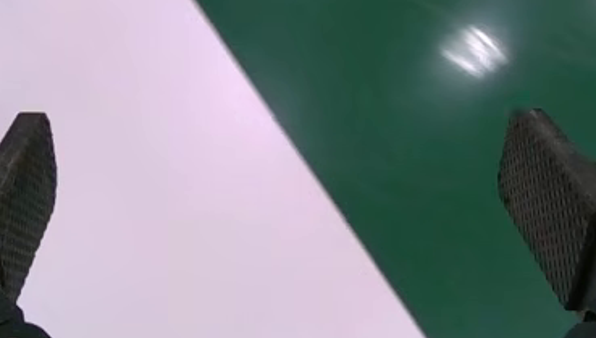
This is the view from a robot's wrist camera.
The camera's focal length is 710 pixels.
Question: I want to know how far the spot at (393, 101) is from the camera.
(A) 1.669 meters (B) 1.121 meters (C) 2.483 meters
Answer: A

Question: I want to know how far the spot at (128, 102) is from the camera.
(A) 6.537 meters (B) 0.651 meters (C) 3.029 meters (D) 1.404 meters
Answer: B

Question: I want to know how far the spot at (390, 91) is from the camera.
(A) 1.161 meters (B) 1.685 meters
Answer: B

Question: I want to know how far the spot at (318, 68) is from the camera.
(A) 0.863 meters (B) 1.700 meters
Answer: B

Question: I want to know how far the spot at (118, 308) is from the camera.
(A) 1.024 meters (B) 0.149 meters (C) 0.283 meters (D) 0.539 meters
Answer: D

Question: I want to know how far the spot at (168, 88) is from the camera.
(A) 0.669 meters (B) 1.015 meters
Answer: A

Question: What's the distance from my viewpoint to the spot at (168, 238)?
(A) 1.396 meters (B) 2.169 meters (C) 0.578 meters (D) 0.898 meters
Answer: C

